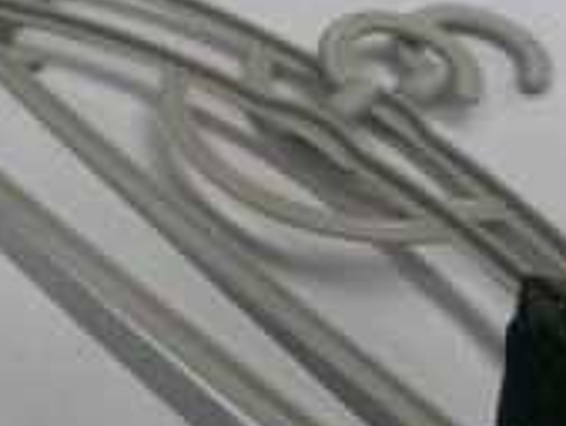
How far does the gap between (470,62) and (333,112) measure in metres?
0.073

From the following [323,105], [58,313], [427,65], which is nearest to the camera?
[58,313]

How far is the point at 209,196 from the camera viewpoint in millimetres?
260

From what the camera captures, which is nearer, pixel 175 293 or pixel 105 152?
pixel 175 293

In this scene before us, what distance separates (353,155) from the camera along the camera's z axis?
0.263 m

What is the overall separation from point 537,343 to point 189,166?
0.620 ft

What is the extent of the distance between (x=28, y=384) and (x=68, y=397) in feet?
0.042

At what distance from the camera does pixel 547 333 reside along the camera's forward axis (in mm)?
92

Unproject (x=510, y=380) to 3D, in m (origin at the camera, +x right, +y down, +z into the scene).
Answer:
(0.028, 0.022, 0.098)

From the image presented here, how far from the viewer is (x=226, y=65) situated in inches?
12.14

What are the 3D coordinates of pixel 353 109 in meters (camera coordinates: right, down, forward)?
(0.024, -0.037, 0.276)

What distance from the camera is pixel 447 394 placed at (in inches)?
8.79

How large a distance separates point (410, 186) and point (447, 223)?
1.8 centimetres

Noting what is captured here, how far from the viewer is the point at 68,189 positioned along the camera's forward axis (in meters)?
0.252

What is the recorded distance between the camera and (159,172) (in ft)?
0.867

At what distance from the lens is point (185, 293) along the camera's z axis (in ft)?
0.760

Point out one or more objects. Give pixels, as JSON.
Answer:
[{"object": "stacked grey plastic hangers", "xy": [212, 233]}]

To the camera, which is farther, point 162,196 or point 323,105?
point 323,105
